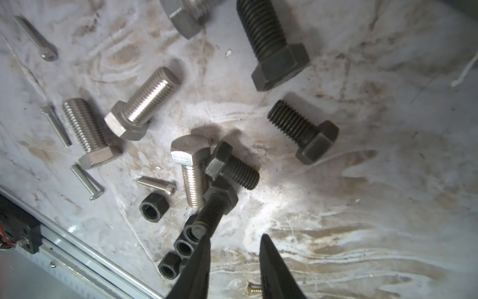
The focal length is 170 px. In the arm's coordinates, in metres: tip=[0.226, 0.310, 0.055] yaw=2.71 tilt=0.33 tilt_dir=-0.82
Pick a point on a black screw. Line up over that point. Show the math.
Black screw: at (217, 207)
Where the gripper would land: (248, 202)
Error right in the picture: about -0.015 m
Error up in the picture: about 0.011 m (measured parallel to the ground, though from here the point appears below the landing spot)
Picture right, in the arm's axes = (cos(yaw), sin(yaw)) = (cos(2.71), sin(2.71)) = (-0.908, 0.418)
Picture up, in the arm's axes = (-sin(yaw), cos(yaw)) = (-0.418, -0.908)
Move = error right * picture right + error up * picture up = -0.015 * (-0.908, 0.418) + 0.011 * (-0.418, -0.908) = (0.009, -0.016) m
New position = tip + move = (0.226, 0.310) + (0.009, -0.016) = (0.235, 0.294) m
Distance to move = sqrt(0.009^2 + (-0.016)^2) = 0.018 m
Lined up before moving (within 0.02 m)? 0.018 < 0.02, so yes
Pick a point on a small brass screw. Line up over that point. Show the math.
Small brass screw: at (252, 285)
Where the gripper would land: (248, 202)
Error right in the picture: about 0.006 m
Error up in the picture: about -0.090 m
Picture right, in the arm's axes = (cos(yaw), sin(yaw)) = (cos(2.71), sin(2.71)) = (-0.908, 0.418)
Picture up, in the arm's axes = (-sin(yaw), cos(yaw)) = (-0.418, -0.908)
Move = error right * picture right + error up * picture up = 0.006 * (-0.908, 0.418) + (-0.090) * (-0.418, -0.908) = (0.032, 0.084) m
New position = tip + move = (0.226, 0.310) + (0.032, 0.084) = (0.258, 0.394) m
Distance to move = sqrt(0.032^2 + 0.084^2) = 0.090 m
Lined up before moving (within 0.02 m)? 0.090 >= 0.02, so no
